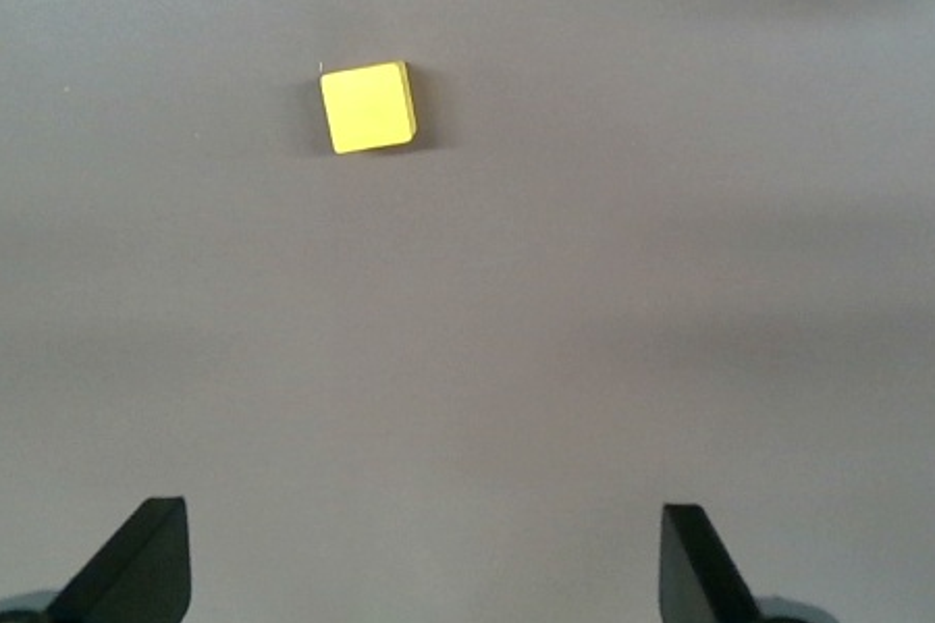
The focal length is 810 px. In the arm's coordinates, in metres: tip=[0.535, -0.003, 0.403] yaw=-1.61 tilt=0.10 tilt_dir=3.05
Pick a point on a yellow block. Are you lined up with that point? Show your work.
Yellow block: at (366, 102)
Going straight down, the gripper lands at: (465, 196)
Error right in the picture ≈ -0.058 m
Error up in the picture ≈ 0.068 m
Picture right, in the arm's axes = (cos(yaw), sin(yaw)) = (cos(-1.61), sin(-1.61)) = (-0.039, -0.999)
Picture up, in the arm's axes = (-sin(yaw), cos(yaw)) = (0.999, -0.039)
Move = error right · picture right + error up · picture up = -0.058 · (-0.039, -0.999) + 0.068 · (0.999, -0.039) = (0.070, 0.055) m
New position = tip + move = (0.535, -0.003) + (0.070, 0.055) = (0.605, 0.052) m
Distance to move = √(0.070² + 0.055²) = 0.089 m
Lined up (within 0.02 m)? 0.089 ≥ 0.02, so no
